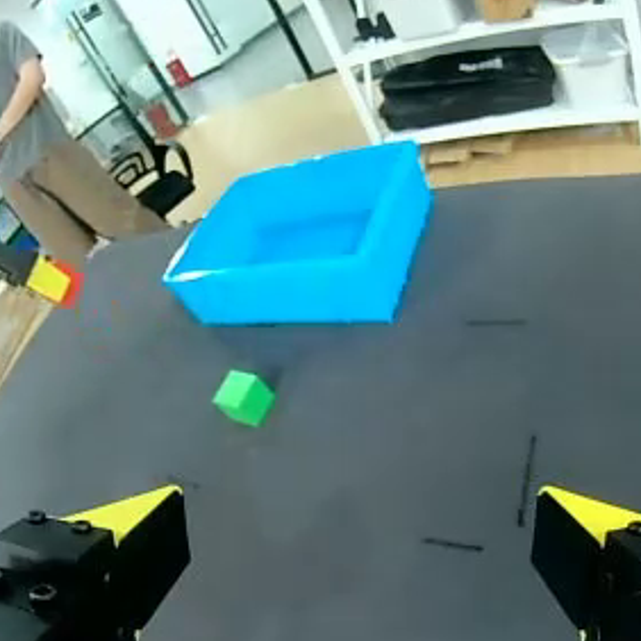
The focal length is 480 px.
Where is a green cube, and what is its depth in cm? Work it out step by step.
Location: (244, 394)
Edge pixels: (220, 381), (268, 413)
Size in pixels = √((268 − 220)² + (413 − 381)²) = 58 px
Real size ≈ 4.6 cm
Distance = focal length × real size ÷ size in pixels = 480 × 4.6 ÷ 58 = 38.1 cm
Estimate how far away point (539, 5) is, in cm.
132.9
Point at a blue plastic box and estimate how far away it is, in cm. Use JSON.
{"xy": [278, 296], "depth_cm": 39.7}
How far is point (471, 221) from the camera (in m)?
0.435
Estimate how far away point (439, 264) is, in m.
0.410
